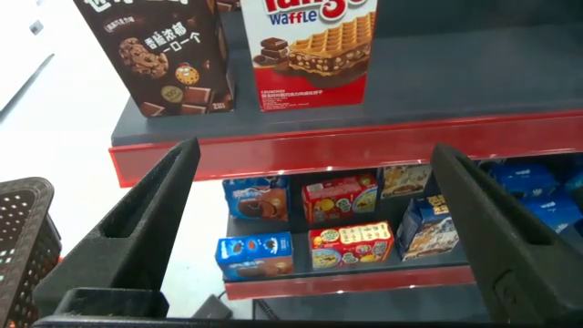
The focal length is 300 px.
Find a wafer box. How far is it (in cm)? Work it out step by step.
Position in the image: (310, 41)
Edges: (251, 55), (370, 55)
Size in the image = 370 - 251 = 119 px
True size ≈ 9.4 cm
Depth = focal length × true size / size in the image = 300 × 9.4 / 119 = 23.7 cm
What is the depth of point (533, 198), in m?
0.540
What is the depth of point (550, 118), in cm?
25.3
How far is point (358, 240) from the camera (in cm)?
52.4
